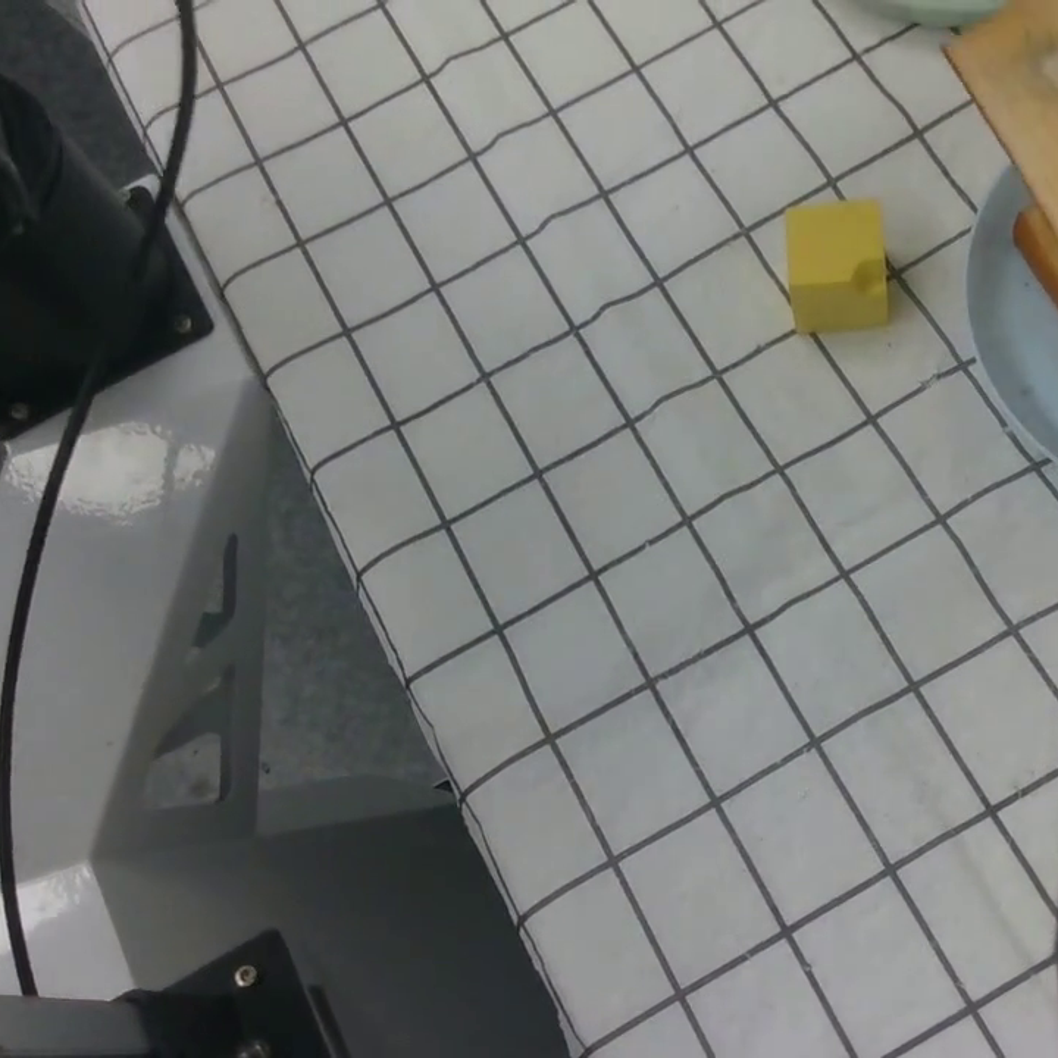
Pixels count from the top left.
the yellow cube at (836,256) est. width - 1.4 inches
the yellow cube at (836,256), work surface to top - 1.3 inches
